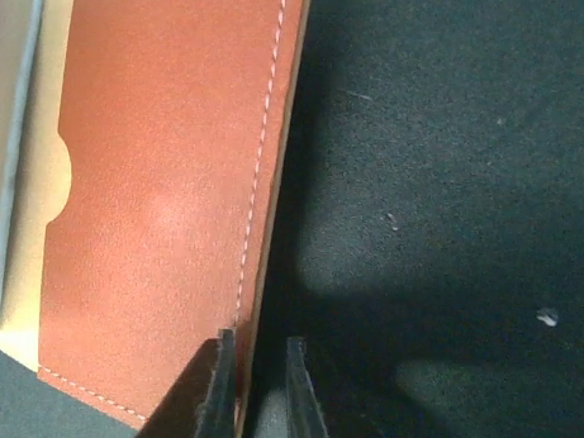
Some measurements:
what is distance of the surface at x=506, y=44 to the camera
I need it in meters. Roughly 0.087 m.
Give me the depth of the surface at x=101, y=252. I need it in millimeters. Roughly 107 mm.
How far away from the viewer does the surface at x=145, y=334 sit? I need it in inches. Roughly 4.1 in.
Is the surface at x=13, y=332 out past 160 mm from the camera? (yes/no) No.
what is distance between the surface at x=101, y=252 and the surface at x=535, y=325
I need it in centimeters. Roughly 8.5 cm.
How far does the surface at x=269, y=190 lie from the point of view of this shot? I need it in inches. Roughly 3.6 in.
